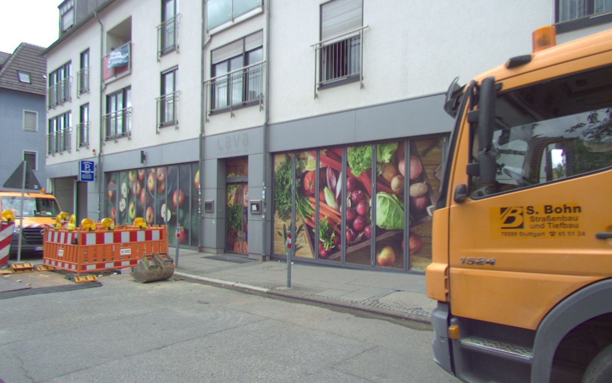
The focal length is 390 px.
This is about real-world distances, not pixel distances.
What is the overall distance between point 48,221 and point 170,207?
3.92m

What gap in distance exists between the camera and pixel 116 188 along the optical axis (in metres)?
17.9

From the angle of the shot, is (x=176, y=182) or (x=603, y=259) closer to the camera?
(x=603, y=259)

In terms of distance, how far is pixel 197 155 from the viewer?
1341 centimetres

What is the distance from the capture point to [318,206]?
10.1 metres

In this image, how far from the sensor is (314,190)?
10.2 m

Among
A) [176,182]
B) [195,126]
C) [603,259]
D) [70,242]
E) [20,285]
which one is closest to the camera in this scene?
[603,259]

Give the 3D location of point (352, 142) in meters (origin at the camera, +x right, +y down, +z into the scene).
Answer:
(1.12, -1.15, 9.32)

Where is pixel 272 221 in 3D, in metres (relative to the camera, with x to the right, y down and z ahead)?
(-0.99, 0.85, 11.14)

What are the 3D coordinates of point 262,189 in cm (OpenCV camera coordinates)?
(-124, -6, 1102)

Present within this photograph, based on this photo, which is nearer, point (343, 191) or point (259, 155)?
point (343, 191)

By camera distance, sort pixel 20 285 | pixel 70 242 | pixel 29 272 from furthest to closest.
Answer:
1. pixel 29 272
2. pixel 70 242
3. pixel 20 285

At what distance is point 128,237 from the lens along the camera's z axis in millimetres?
9528

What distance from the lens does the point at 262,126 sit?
1114 cm

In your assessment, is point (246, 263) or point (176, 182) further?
point (176, 182)

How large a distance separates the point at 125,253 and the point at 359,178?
9.14 meters

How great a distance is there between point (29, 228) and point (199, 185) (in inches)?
216

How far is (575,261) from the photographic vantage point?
2142 millimetres

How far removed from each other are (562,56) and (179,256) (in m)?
11.9

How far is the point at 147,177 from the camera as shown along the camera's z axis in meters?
16.0

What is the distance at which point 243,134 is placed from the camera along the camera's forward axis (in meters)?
11.9

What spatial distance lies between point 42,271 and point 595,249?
11.4 metres

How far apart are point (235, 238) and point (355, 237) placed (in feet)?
16.6
